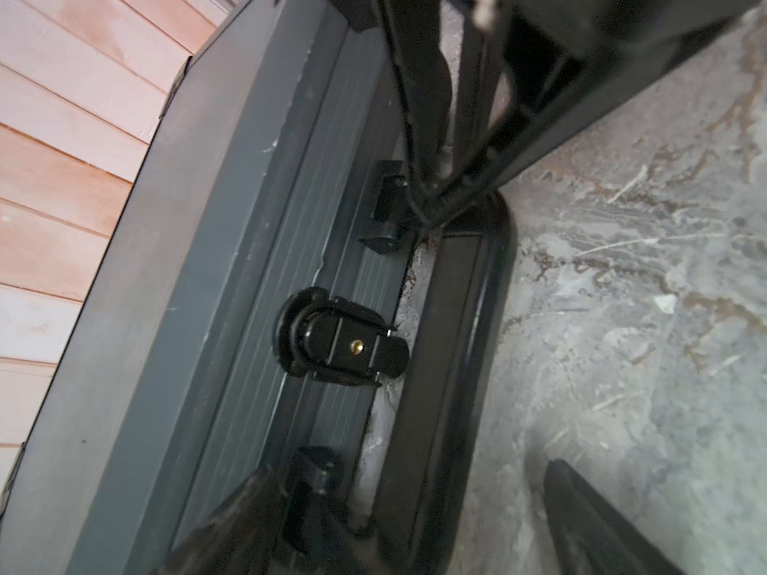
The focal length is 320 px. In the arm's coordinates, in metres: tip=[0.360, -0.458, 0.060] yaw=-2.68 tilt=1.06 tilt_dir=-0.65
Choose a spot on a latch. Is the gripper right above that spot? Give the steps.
Latch: at (334, 340)
Going straight down, the gripper lands at: (478, 468)
Offset right in the image ≈ -0.030 m
Offset up in the image ≈ 0.043 m
Image right, in the arm's axes = (cos(yaw), sin(yaw)) = (cos(-2.68), sin(-2.68)) = (-0.895, -0.445)
Image up, in the arm's axes = (-sin(yaw), cos(yaw)) = (0.445, -0.895)
Move = offset right × image right + offset up × image up = -0.030 × (-0.895, -0.445) + 0.043 × (0.445, -0.895) = (0.046, -0.025) m
Target = tip + move = (0.360, -0.458) + (0.046, -0.025) = (0.406, -0.483) m
Distance to move = √(0.046² + (-0.025)²) = 0.052 m
Lined up (within 0.02 m)? 0.052 ≥ 0.02, so no
